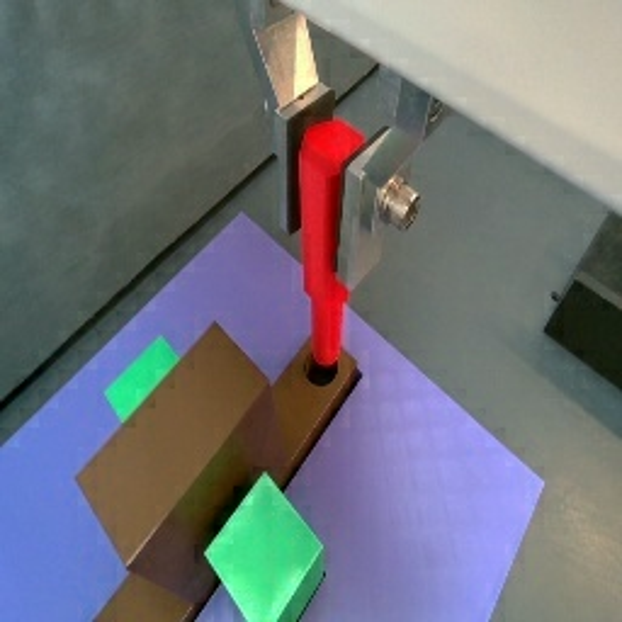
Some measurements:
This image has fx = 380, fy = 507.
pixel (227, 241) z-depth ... 27cm.
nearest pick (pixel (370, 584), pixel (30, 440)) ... Pixel (370, 584).
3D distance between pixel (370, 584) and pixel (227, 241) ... 19cm.
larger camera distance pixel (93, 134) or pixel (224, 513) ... Pixel (93, 134).
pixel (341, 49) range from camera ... 43cm.
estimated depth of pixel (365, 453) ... 20cm.
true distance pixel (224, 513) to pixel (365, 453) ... 8cm.
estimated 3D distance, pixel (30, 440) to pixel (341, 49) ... 40cm.
